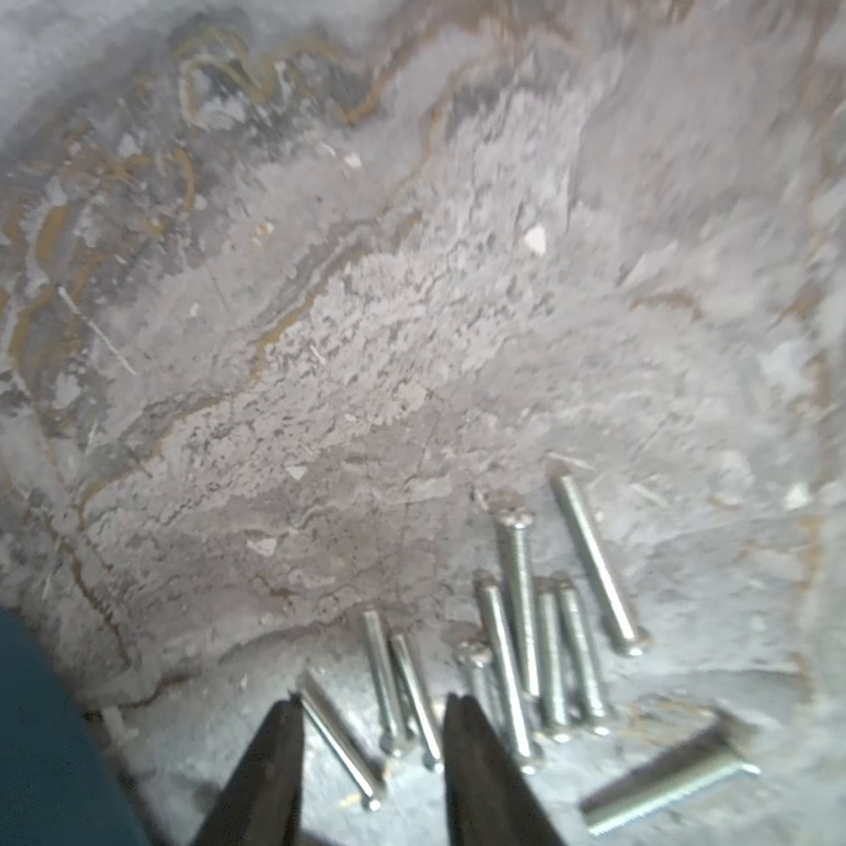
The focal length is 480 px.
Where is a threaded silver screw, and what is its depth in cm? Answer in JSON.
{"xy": [517, 518], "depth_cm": 11.0}
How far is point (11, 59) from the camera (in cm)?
10.7
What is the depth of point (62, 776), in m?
0.101
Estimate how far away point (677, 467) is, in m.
0.111
